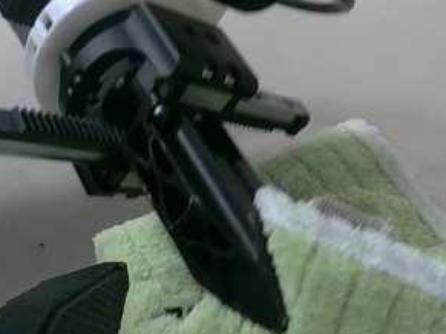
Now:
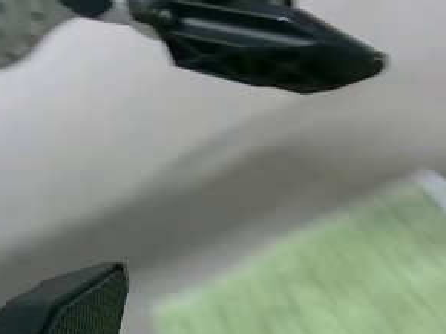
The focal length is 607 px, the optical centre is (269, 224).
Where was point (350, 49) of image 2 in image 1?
moved
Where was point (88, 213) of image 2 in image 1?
hidden
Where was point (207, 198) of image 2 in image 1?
hidden
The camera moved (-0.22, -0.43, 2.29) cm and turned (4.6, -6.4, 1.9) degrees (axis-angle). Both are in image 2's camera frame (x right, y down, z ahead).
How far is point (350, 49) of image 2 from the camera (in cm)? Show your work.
In image 1: it moved, so can't triangulate
Estimated depth ≈ 17.3 cm
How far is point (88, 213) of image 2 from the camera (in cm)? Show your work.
In image 1: hidden, so can't triangulate
Estimated depth ≈ 33.9 cm
